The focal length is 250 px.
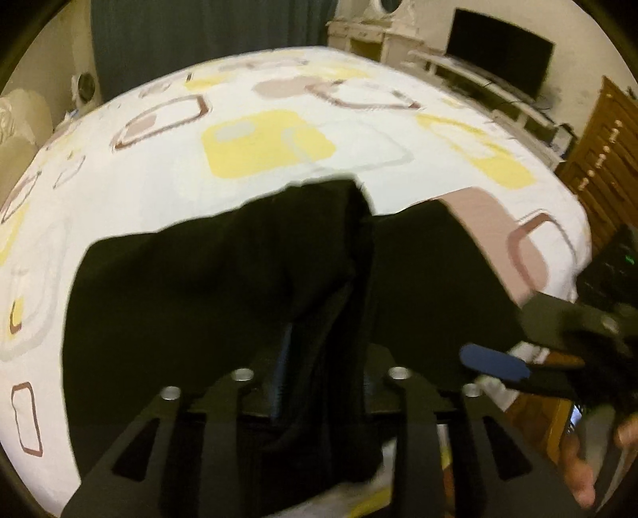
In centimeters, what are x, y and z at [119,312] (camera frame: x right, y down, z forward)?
(-15.2, 3.7, 13.3)

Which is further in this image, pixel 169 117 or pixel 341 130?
pixel 169 117

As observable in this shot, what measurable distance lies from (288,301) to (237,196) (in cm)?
15.8

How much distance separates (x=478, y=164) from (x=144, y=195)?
49.8cm

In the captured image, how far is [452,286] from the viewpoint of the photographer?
0.509 feet

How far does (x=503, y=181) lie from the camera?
29.7cm

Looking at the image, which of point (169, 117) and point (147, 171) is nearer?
point (147, 171)

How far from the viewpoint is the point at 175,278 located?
14.8cm

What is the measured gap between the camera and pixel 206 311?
0.139 meters

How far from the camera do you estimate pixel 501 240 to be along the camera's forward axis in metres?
0.224

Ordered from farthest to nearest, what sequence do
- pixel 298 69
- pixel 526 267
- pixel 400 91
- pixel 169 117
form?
pixel 298 69 > pixel 400 91 > pixel 169 117 > pixel 526 267

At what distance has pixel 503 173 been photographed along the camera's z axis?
0.311 metres

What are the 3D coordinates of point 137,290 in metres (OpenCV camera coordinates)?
(-0.139, 0.020, 0.144)

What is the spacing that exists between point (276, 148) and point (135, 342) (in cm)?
28.0

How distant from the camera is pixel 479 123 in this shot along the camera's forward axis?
43.0 cm

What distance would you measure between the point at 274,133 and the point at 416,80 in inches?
25.14

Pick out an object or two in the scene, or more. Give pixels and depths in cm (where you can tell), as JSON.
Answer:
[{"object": "dark monitor", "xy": [499, 52]}, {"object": "wooden dresser", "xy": [598, 167]}, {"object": "white sheet", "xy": [160, 171], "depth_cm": 27.5}]

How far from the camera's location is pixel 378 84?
511mm
